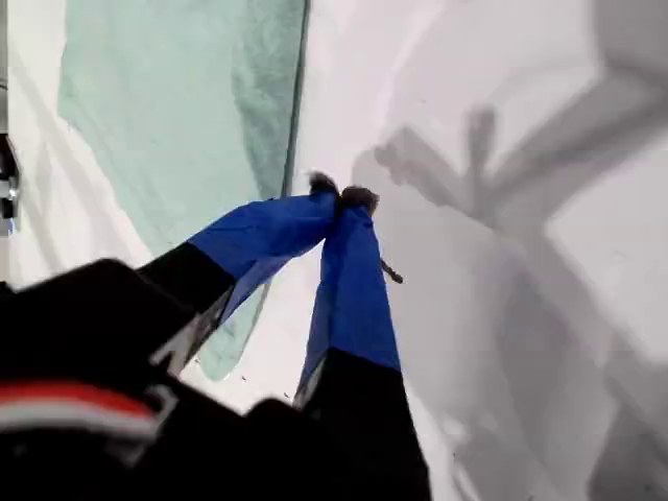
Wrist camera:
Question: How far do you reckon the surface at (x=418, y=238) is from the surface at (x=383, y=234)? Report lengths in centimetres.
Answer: 1.4 cm

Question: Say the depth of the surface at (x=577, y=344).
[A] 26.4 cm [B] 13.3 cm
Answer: [B]

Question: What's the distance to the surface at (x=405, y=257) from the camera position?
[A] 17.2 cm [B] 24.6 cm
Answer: [A]

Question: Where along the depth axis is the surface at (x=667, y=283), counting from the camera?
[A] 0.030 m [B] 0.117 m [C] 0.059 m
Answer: [B]

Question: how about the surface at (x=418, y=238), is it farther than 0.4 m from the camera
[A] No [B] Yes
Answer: [A]

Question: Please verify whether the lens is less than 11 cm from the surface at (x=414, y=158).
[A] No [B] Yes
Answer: [A]

